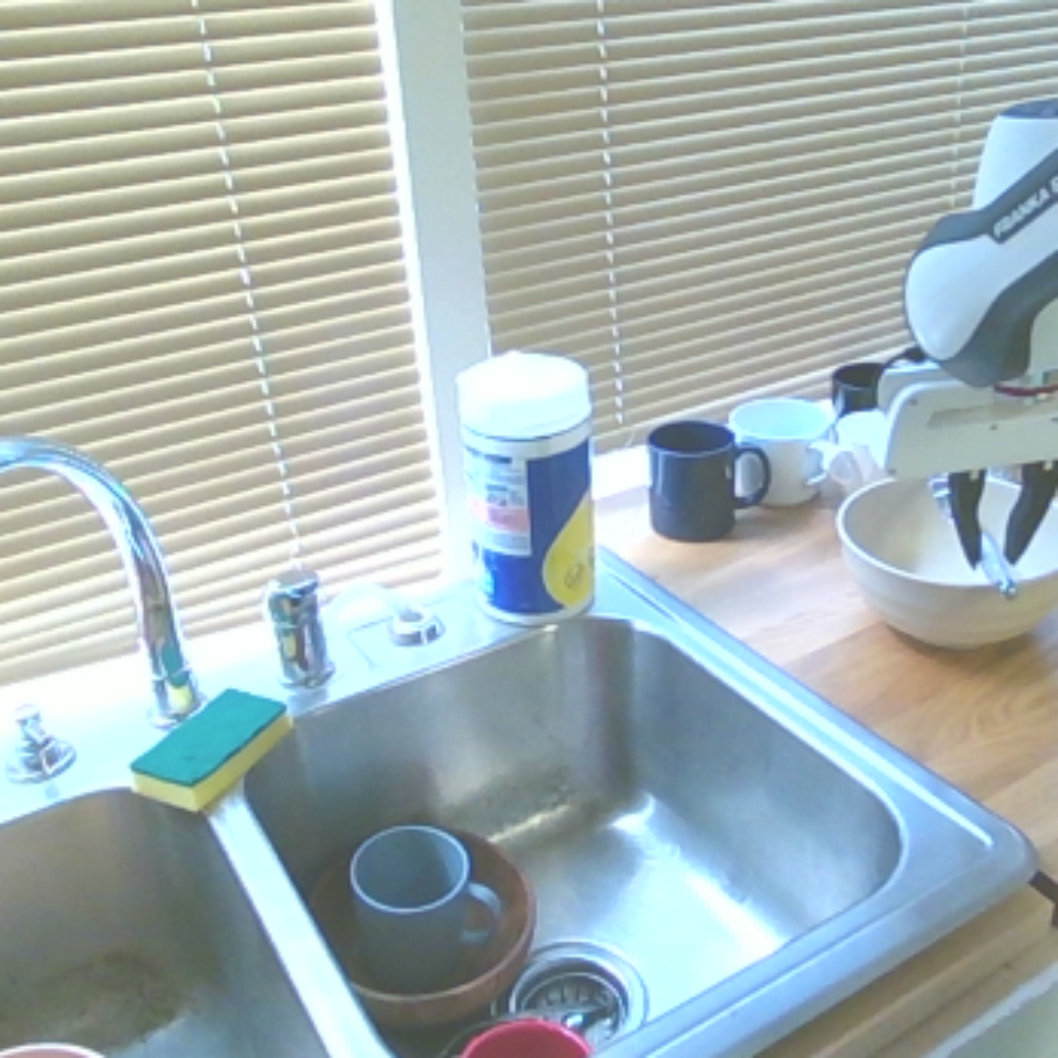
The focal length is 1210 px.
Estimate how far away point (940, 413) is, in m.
0.825
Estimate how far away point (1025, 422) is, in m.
0.834
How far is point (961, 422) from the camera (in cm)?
83.1
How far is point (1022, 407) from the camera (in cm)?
83.0
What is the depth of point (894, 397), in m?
0.815
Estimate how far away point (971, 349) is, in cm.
65.3
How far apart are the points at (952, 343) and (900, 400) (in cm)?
15.6
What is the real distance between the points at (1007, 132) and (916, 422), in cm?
20.0
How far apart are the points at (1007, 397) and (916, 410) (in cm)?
6.0
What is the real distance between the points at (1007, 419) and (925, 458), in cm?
6.1
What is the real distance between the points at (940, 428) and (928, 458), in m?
0.024
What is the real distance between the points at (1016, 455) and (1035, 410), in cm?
3.6
